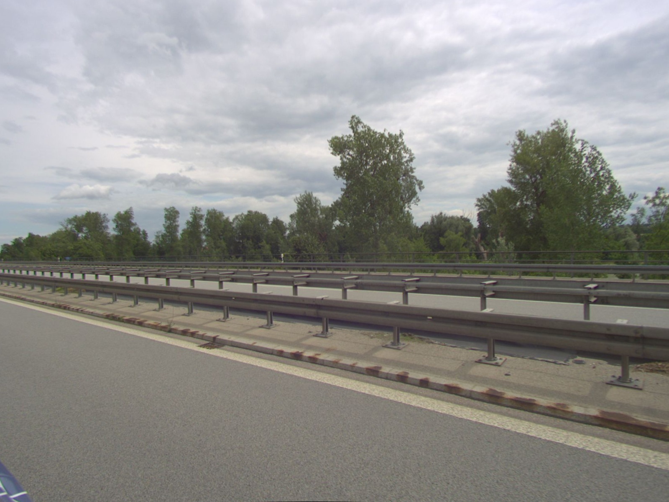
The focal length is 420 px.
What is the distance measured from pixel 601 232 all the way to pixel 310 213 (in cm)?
3377

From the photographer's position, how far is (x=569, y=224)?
47438 mm

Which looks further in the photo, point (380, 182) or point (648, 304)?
point (380, 182)

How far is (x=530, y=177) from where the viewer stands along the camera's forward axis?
192 feet

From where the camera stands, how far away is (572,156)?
1845 inches

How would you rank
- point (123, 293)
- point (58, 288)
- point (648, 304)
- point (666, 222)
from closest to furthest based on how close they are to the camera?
point (648, 304)
point (123, 293)
point (58, 288)
point (666, 222)

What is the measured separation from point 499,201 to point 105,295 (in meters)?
56.8

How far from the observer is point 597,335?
13.9ft

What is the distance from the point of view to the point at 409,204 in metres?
59.5

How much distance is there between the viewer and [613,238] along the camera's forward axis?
4456 cm

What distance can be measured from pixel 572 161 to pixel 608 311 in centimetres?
4548

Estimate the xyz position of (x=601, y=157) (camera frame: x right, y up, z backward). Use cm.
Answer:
(2789, 947, -4499)

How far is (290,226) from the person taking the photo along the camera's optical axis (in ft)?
189

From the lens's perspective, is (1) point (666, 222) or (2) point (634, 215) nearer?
(1) point (666, 222)

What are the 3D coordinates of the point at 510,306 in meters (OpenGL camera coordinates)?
(3.89, -1.20, -9.43)

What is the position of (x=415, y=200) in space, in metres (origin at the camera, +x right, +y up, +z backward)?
(11.59, 7.02, -60.18)

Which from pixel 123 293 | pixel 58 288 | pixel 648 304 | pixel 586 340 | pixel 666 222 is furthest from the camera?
pixel 666 222

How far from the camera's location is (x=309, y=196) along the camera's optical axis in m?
57.1

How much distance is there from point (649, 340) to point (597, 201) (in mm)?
54599

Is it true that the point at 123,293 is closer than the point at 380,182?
Yes

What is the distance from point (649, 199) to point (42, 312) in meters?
56.6

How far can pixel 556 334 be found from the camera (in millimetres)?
4411

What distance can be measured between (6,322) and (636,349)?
469 inches
